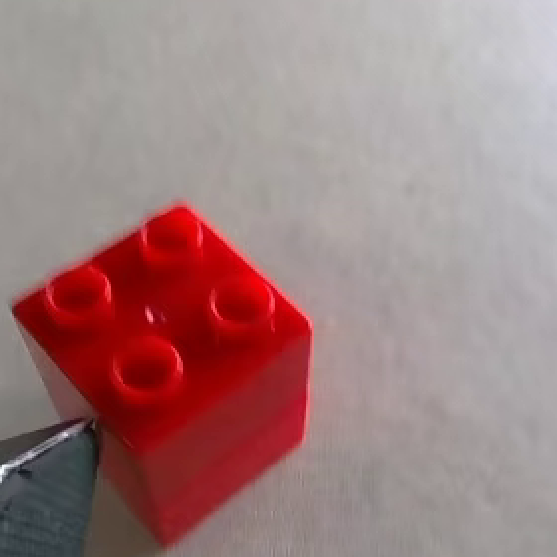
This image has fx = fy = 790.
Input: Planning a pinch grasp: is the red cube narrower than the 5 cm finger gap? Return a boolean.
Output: True
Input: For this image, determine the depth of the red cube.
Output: 10.8 cm
